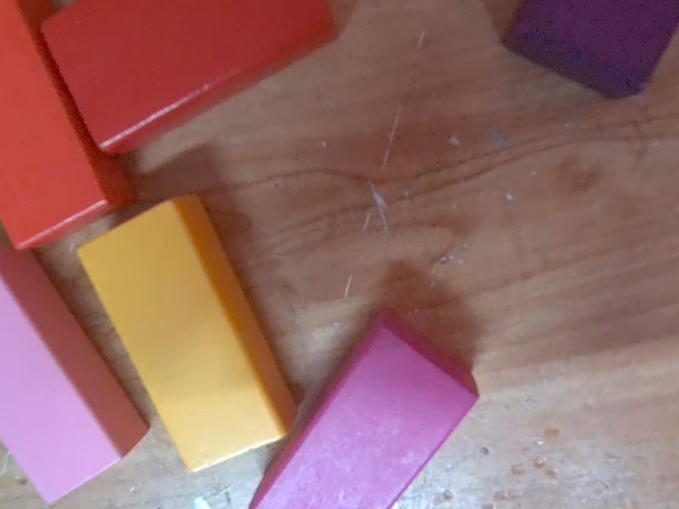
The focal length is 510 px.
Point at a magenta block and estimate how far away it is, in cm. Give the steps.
Location: (401, 397)
Edge pixels: (316, 411), (412, 481)
Size in the image = sqrt((412 - 316)^2 + (481 - 411)^2) = 119 px
Real size: about 2.9 cm
Depth = focal length * real size / size in the image = 510 * 2.9 / 119 = 12.4 cm
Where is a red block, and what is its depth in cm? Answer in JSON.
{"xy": [214, 11], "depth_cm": 11.0}
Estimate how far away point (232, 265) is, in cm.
13.7
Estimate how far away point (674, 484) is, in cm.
13.4
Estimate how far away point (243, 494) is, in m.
0.152
